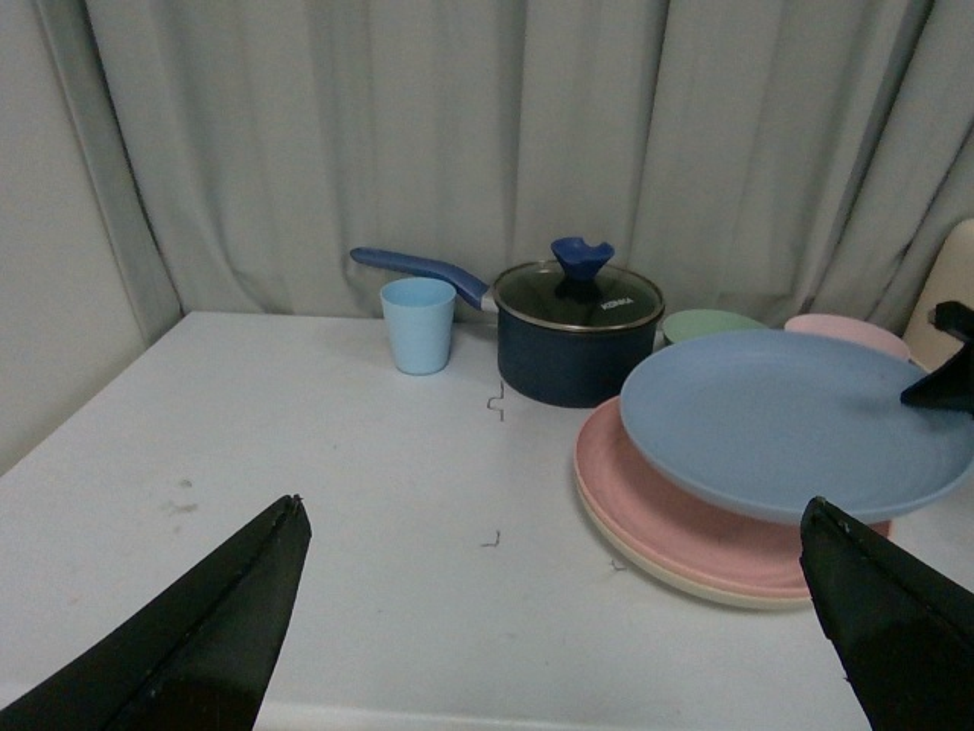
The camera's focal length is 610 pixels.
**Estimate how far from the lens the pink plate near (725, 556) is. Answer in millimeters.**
414 mm

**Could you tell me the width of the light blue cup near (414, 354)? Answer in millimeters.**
64 mm

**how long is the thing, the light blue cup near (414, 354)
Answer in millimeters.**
102 mm

